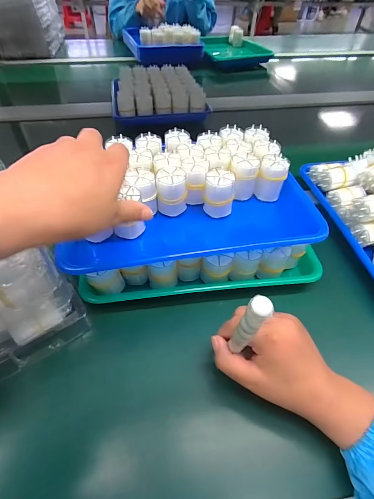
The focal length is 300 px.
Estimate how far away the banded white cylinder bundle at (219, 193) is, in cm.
39.8
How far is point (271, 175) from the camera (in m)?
0.41
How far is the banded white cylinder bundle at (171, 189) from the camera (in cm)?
40.2
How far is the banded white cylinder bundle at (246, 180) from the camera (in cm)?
42.2
